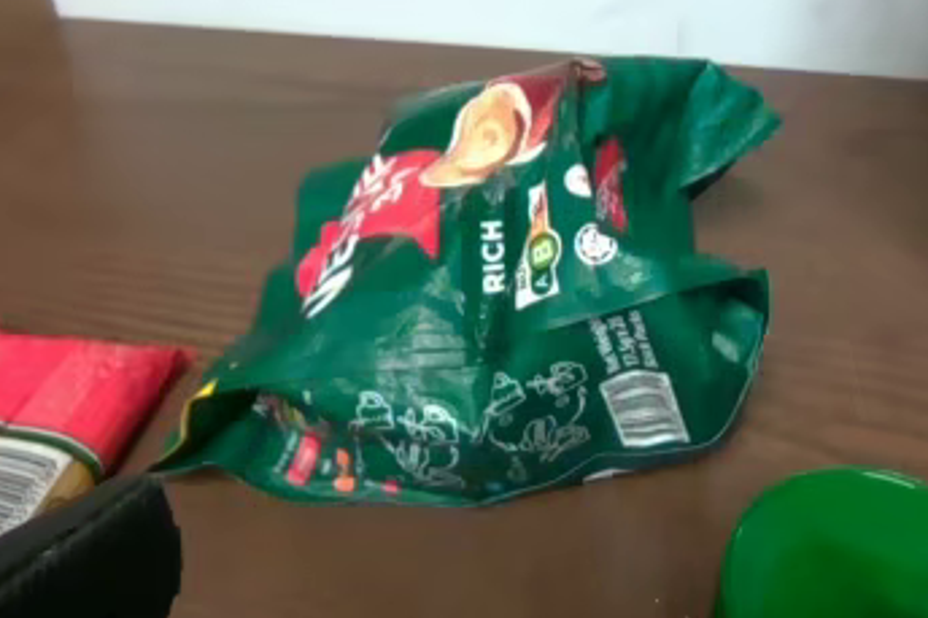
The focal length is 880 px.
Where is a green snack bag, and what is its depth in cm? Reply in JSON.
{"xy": [497, 349], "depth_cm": 27.2}
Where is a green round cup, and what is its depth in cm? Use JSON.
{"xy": [870, 608], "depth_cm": 18.1}
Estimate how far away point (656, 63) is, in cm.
36.9
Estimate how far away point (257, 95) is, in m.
0.577
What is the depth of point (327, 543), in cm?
28.8
